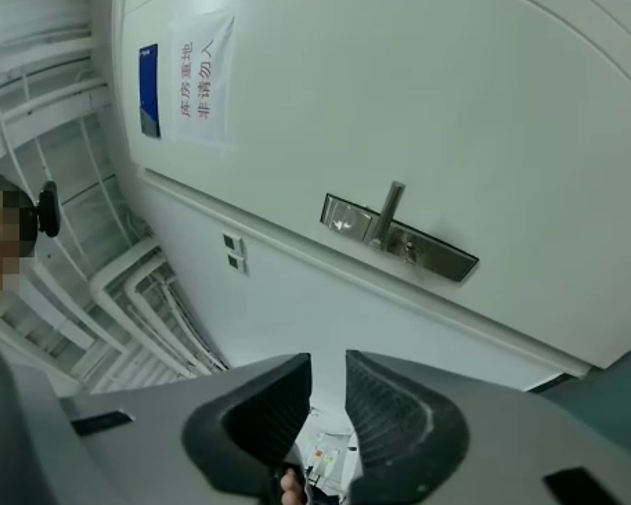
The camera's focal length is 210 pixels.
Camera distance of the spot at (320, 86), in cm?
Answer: It's roughly 35.1 centimetres from the lens.
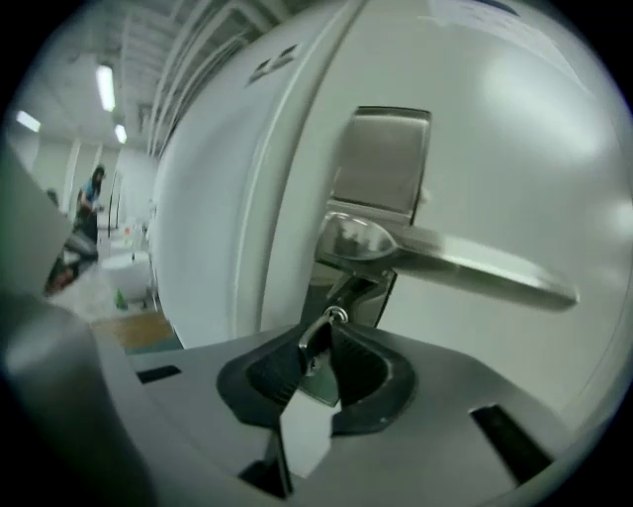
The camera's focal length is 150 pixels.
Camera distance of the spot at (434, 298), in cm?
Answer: It's roughly 9.7 centimetres from the lens.
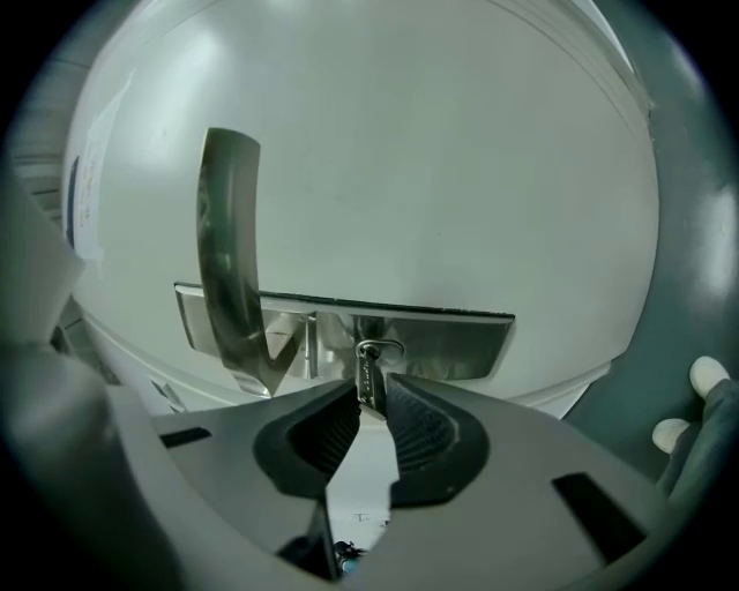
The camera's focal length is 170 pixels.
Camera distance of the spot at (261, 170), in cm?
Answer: It's roughly 11.1 centimetres from the lens.
